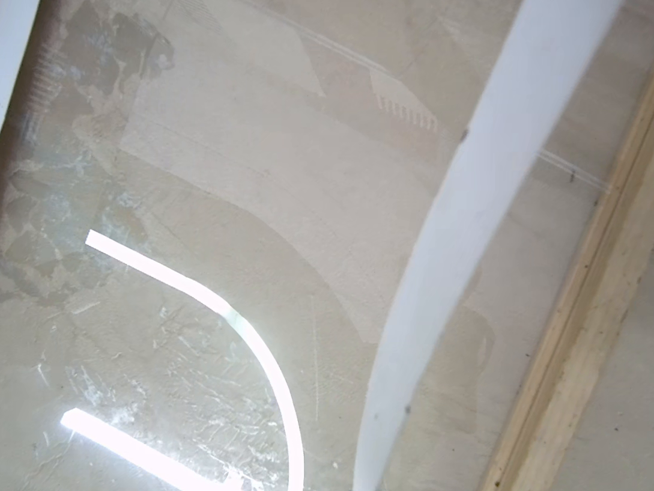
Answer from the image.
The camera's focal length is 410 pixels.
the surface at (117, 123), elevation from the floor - 0 centimetres
